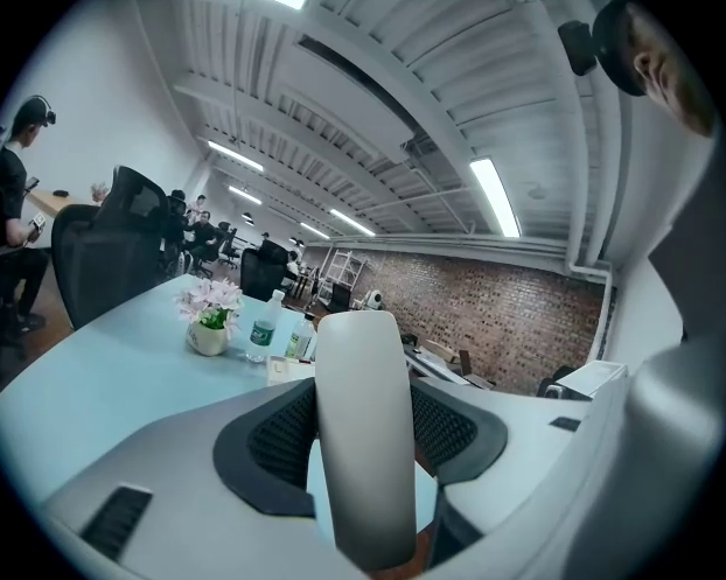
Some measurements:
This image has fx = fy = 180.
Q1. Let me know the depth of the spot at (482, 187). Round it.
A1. About 138 cm

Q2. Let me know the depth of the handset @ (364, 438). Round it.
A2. About 7 cm

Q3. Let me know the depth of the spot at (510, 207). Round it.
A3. About 141 cm

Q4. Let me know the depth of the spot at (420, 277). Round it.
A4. About 389 cm

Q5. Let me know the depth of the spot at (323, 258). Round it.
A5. About 583 cm

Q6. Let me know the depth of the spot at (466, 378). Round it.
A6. About 117 cm

